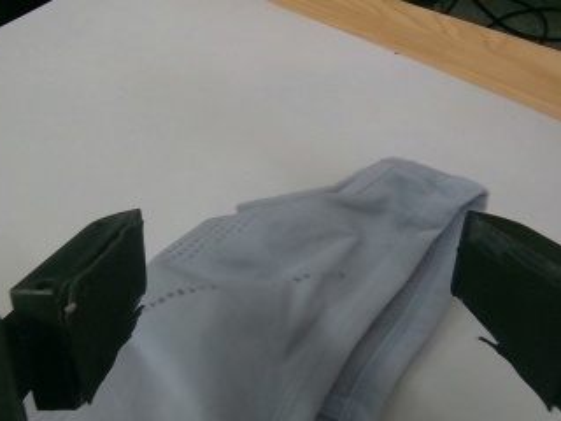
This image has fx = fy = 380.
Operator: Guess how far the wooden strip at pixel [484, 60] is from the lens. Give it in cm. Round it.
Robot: 32 centimeters
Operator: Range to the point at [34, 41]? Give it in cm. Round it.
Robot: 40 centimeters
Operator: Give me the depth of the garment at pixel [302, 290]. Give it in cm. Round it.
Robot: 17 centimeters
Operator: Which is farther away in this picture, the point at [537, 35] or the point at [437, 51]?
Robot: the point at [537, 35]
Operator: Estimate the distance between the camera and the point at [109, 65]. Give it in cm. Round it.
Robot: 35 centimeters
